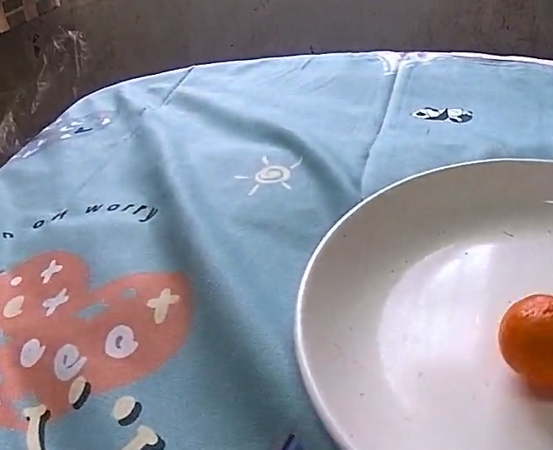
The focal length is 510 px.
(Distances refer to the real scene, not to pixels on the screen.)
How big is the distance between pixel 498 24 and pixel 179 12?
65.1cm

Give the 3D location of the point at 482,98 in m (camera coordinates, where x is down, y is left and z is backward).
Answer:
(-0.124, -0.186, -0.445)

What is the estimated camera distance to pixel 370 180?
324mm

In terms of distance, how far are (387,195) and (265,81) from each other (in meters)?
0.305

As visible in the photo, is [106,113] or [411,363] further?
[106,113]

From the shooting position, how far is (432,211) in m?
0.281

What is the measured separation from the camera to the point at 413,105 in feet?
1.486

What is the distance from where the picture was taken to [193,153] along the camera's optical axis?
39.1 centimetres

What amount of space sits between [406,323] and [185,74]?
1.531 feet

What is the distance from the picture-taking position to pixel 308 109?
464mm

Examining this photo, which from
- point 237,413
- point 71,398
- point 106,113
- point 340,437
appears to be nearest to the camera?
point 340,437

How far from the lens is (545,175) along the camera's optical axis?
285 mm

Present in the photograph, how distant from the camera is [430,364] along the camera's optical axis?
21.0 centimetres

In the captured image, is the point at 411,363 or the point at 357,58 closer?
the point at 411,363

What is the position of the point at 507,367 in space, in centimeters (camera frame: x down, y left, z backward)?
(6.2, -10.0, -20.1)

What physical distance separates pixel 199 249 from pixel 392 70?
1.109 ft

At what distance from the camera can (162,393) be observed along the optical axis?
22.0cm

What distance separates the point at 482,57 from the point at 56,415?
532 millimetres

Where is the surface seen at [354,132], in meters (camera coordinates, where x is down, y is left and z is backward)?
(-0.075, -0.060, -0.406)

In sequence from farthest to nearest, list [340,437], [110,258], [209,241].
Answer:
[110,258] → [209,241] → [340,437]

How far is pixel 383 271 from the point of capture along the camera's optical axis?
254mm

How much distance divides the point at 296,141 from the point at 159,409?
0.732ft

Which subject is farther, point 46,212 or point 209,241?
point 46,212
